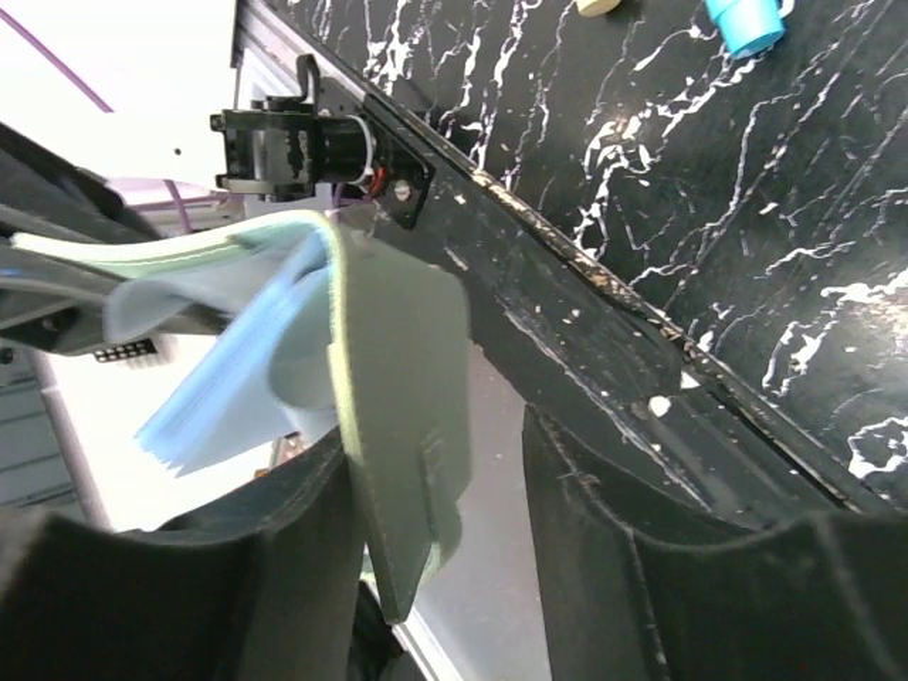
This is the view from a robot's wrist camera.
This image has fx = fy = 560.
In this picture, the blue cylinder is left of the gripper or right?
right
if the hand moves 40 centimeters straight ahead, does it still fall short of the blue cylinder
Return a boolean.
false
